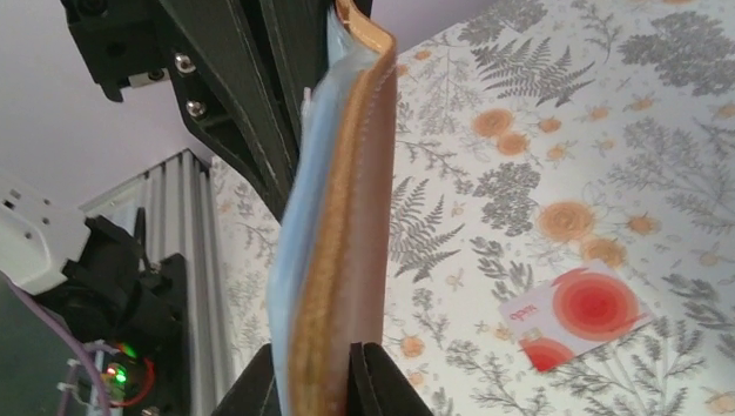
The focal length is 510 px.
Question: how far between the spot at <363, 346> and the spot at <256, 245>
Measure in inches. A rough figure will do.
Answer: 19

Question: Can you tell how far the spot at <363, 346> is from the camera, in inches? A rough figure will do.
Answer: 3

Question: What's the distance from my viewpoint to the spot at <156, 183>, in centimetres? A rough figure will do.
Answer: 70

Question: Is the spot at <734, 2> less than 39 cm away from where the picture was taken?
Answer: No.

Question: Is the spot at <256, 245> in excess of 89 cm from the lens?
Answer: No.

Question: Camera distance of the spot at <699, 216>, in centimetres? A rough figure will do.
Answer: 40

